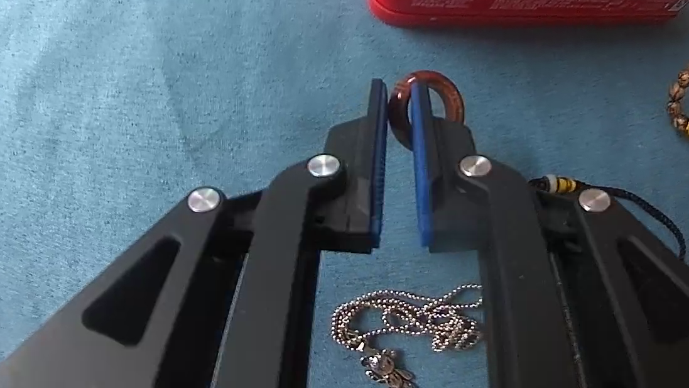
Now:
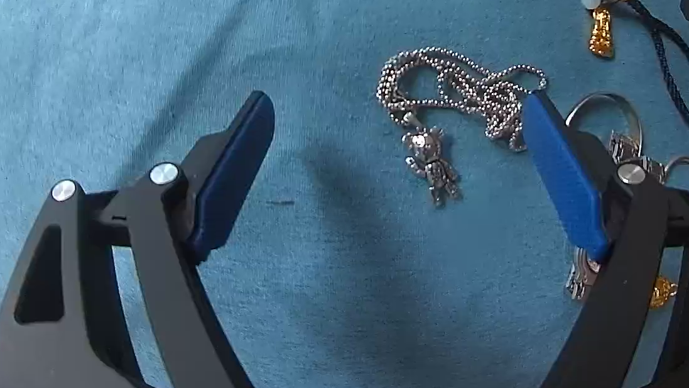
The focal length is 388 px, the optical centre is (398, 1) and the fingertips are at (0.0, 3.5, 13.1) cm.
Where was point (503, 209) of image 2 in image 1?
out of view
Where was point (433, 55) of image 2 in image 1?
[375, 297]
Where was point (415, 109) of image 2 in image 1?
[367, 339]
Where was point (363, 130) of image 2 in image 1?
[325, 358]
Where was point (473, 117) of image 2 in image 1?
[419, 336]
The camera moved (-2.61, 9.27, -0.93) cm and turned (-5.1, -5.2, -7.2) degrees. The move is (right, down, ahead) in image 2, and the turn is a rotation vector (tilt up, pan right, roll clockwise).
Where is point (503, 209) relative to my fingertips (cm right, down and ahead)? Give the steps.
Match in image 1: out of view, so can't triangulate
Estimated depth ≈ 13.2 cm
Right of the camera ≈ 4.1 cm
Down from the camera ≈ 8.1 cm
From the fingertips = (right, down, depth) − fingertips = (4.1, 8.1, 13.2) − (0.0, 3.5, 13.1) = (4.1, 4.6, 0.1) cm
Between the fingers? no
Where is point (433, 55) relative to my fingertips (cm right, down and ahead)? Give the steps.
Match in image 1: (375, 297)
Lens distortion: too large to triangulate
Estimated depth ≈ 15.3 cm
Right of the camera = (x − centre x) × depth ÷ focal length = (433 − 398) × 15.3 ÷ 388 = 1.4 cm
Down from the camera = (y − centre y) × depth ÷ focal length = (55 − 1) × 15.3 ÷ 388 = 2.1 cm
From the fingertips = (right, down, depth) − fingertips = (1.4, 2.1, 15.3) − (0.0, 3.5, 13.1) = (1.4, -1.4, 2.2) cm
Between the fingers? no
